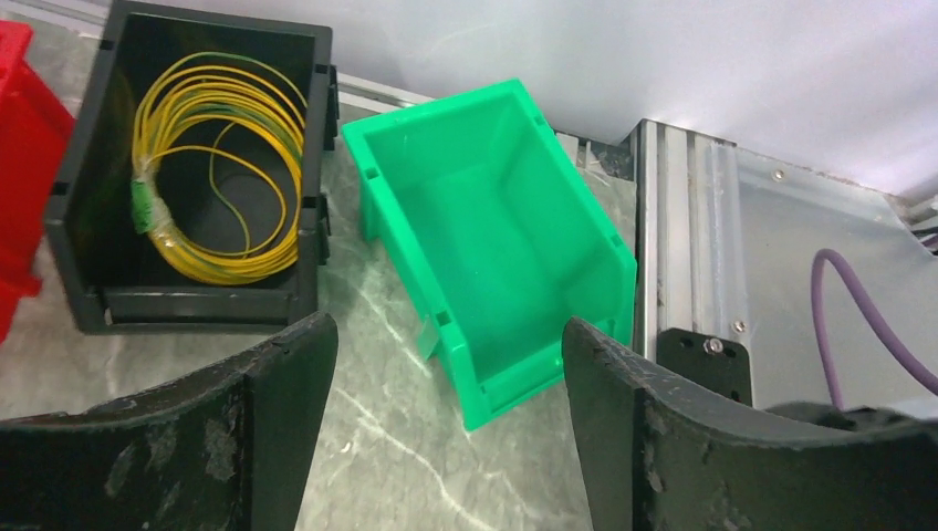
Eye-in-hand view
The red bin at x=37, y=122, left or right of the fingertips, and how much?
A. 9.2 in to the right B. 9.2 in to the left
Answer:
B
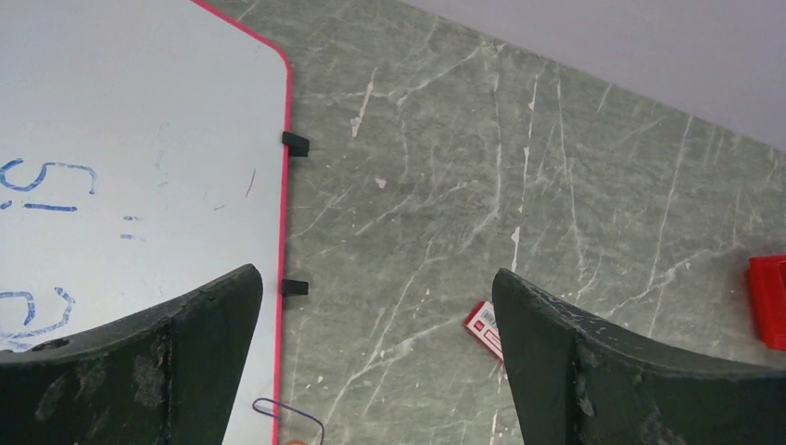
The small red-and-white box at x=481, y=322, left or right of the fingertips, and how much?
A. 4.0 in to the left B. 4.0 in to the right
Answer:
B
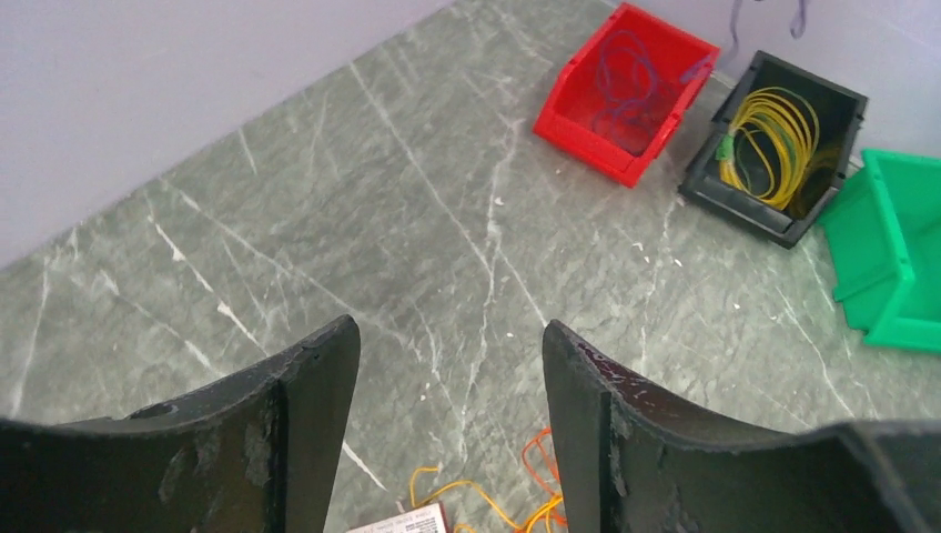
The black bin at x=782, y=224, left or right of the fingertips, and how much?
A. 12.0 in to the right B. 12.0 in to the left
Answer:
A
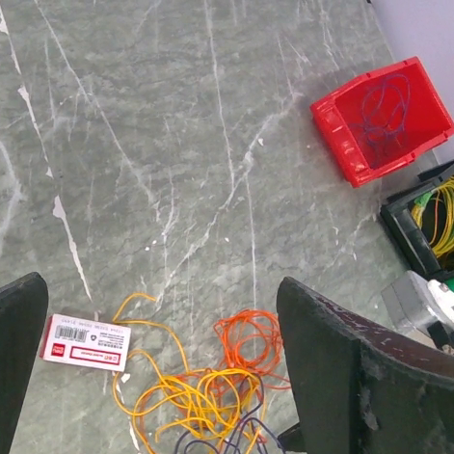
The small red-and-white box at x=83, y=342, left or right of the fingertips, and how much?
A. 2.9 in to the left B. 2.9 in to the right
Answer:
A
